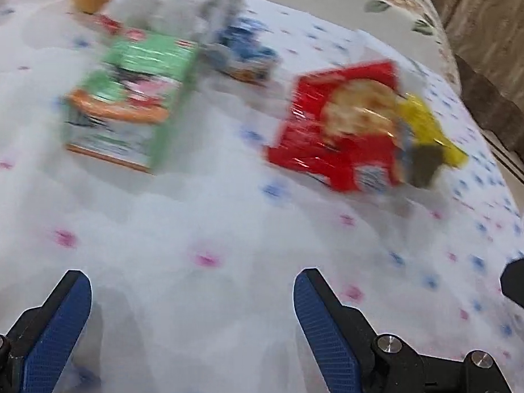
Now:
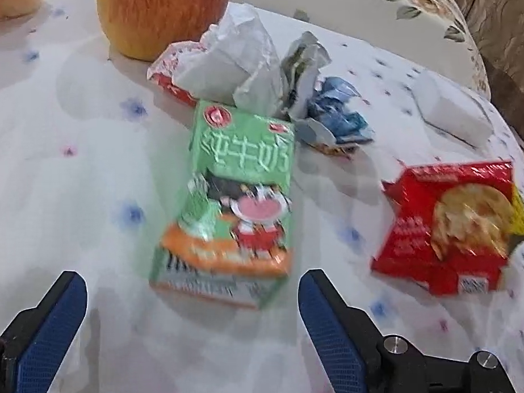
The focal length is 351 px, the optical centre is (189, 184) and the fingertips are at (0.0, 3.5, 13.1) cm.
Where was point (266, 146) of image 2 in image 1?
[169, 53]
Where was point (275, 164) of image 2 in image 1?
[173, 64]
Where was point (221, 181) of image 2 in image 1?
[124, 71]
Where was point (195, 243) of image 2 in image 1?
[96, 102]
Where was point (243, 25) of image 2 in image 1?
out of view
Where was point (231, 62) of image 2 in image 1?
out of view
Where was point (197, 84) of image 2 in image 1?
[123, 14]
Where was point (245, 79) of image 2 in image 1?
[158, 8]
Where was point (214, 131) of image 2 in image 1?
[129, 43]
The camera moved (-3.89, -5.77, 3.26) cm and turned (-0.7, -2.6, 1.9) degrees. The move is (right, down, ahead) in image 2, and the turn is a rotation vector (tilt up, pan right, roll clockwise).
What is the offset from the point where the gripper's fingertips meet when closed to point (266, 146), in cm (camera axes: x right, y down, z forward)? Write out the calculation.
In image 1: (169, 53)
Lens distortion: too large to triangulate
Estimated depth ≈ 15.1 cm
Right of the camera = (x - centre x) · depth / focal length = (266 - 189) · 15.1 / 351 = 3.3 cm
Down from the camera = (y - centre y) · depth / focal length = (146 - 184) · 15.1 / 351 = -1.6 cm
From the fingertips = (right, down, depth) - fingertips = (3.3, -1.6, 15.1) - (0.0, 3.5, 13.1) = (3.3, -5.1, 2.0) cm
Would closing now pinch that exact spot? no
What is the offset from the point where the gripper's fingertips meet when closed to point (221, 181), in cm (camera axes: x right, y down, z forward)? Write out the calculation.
In image 1: (124, 71)
Lens distortion: small
Corrected for the turn = (124, 71) rotated by (0.7, 2.6, -1.9) degrees = (136, 69)
Disparity in y = 69 - 181 = -112 px
Pixels from centre = 69 - 184 = -115 px
Depth = (focal length · move down - pixels from centre · move ahead) / disparity = (351 · (-5.77) - (-115) · 3.26) / (-112) = (-2025.27 - (-374.9)) / (-112) = -1650.37 / (-112) = 14.7 cm
Right of the camera = (x - centre x) · depth / focal length = (221 - 189) · 14.7 / 351 = 1.3 cm
Down from the camera = (y - centre y) · depth / focal length = (181 - 184) · 14.7 / 351 = -0.1 cm
From the fingertips = (right, down, depth) - fingertips = (1.3, -0.1, 14.7) - (0.0, 3.5, 13.1) = (1.3, -3.6, 1.6) cm
Would closing now pinch that exact spot? no
